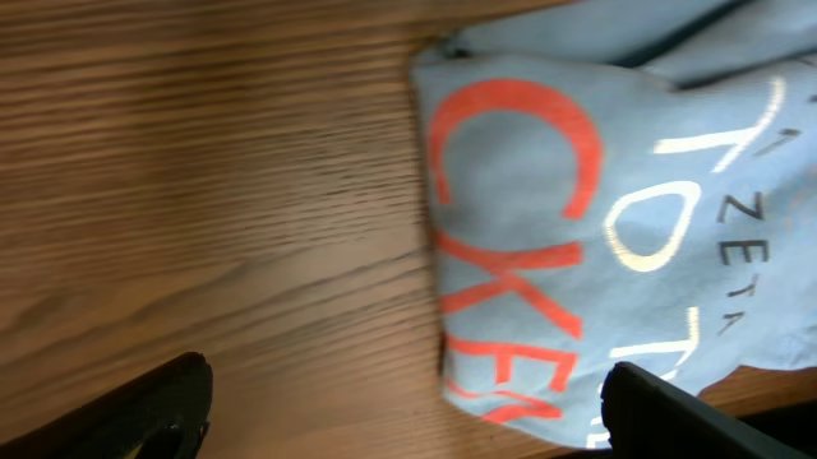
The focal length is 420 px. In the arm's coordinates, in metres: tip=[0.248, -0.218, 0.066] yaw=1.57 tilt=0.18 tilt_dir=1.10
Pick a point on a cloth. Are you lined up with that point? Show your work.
Cloth: pixel (619, 110)
Where the gripper would land: (376, 215)
Error right in the image ≈ 0.060 m
Error up in the image ≈ 0.051 m
Image right, in the arm's axes = (cos(yaw), sin(yaw)) = (cos(1.57), sin(1.57)) = (0.001, 1.000)
Image up, in the arm's axes = (-sin(yaw), cos(yaw)) = (-1.000, 0.001)
Move = error right * image right + error up * image up = 0.060 * (0.001, 1.000) + 0.051 * (-1.000, 0.001) = (-0.051, 0.060) m
Target = tip + move = (0.248, -0.218) + (-0.051, 0.060) = (0.197, -0.158) m
Length of the move = sqrt((-0.051)^2 + 0.060^2) = 0.079 m
Lined up (within 0.02 m)? 0.079 >= 0.02, so no
